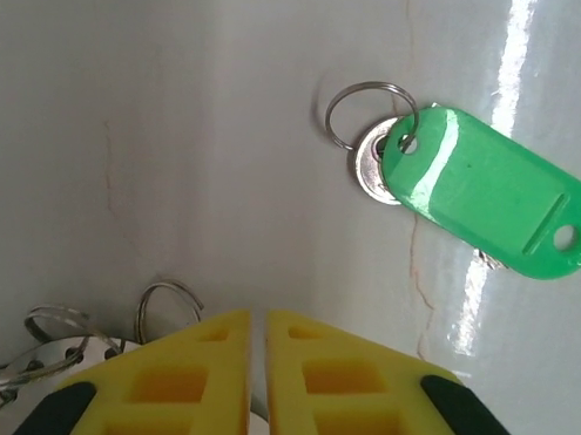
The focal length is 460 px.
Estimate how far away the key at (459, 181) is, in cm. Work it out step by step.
Real span ≈ 2.2 cm
Edge pixels: (436, 222), (491, 128)
Span in the image = √((491 − 436)² + (222 − 128)²) = 109 px
Distance from the camera = focal length × real span ÷ span in the image = 460 × 2.2 ÷ 109 = 9.3 cm
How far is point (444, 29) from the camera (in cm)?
9.0
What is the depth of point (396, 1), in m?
0.090
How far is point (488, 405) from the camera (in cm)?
10.5
